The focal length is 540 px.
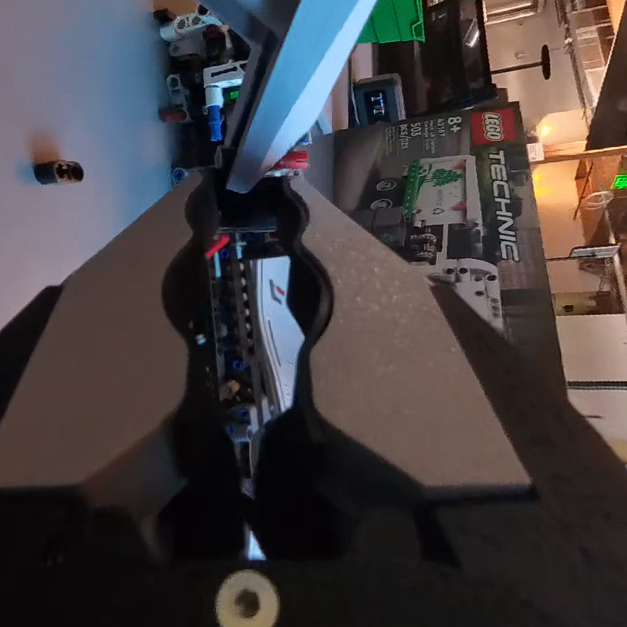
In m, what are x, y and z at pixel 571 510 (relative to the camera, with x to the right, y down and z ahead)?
(0.028, 0.021, 0.069)

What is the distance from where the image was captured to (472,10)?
161.5 centimetres

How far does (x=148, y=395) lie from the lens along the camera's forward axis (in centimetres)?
7.5

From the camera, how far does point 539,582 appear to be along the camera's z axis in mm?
62

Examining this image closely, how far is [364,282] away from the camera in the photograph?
0.097m

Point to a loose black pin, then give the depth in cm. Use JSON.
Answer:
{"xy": [58, 171], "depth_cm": 16.6}

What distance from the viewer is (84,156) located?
0.609ft

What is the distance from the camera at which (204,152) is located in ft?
0.827

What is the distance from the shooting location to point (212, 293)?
0.874ft

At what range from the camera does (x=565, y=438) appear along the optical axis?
76mm
